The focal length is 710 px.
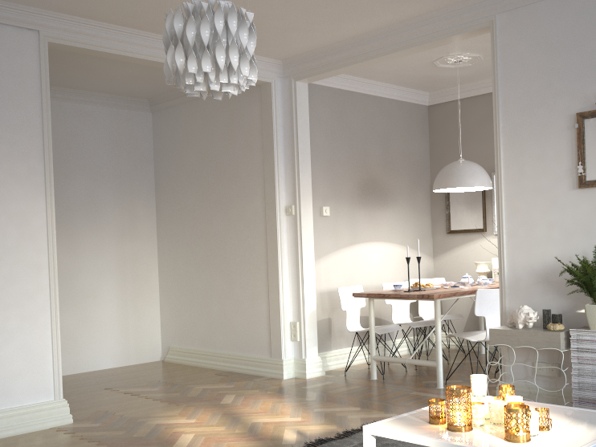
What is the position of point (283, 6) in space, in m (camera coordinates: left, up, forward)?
(0.10, 1.47, 4.92)

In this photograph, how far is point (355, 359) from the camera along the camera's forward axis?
6.81 meters

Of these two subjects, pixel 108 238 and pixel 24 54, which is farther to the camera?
pixel 108 238

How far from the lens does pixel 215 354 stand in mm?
6942

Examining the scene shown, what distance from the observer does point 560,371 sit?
4.47 metres

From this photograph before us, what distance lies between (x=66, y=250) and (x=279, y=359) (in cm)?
243

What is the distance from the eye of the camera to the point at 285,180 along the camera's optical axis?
6.38m

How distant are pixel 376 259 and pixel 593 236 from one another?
3.03 meters

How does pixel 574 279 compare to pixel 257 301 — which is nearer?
pixel 574 279

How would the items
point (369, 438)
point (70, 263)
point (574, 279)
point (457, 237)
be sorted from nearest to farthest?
point (369, 438)
point (574, 279)
point (70, 263)
point (457, 237)

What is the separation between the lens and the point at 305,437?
4203 mm

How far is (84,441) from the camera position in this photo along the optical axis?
4360 millimetres

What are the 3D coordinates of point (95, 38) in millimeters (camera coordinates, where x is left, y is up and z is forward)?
(1433, 1315, 5195)

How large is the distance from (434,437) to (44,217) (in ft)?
11.4

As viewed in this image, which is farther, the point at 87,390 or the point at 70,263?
the point at 70,263

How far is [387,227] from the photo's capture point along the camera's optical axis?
24.0ft

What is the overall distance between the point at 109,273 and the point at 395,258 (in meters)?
2.94

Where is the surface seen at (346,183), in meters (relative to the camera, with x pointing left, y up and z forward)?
(-0.47, 0.39, 6.92)

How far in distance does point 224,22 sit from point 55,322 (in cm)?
285

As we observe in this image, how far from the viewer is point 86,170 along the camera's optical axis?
7.24 m

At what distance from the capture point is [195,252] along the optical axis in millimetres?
7214

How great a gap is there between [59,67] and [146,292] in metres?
2.51

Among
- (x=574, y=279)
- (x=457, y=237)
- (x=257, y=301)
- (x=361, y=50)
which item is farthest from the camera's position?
(x=457, y=237)
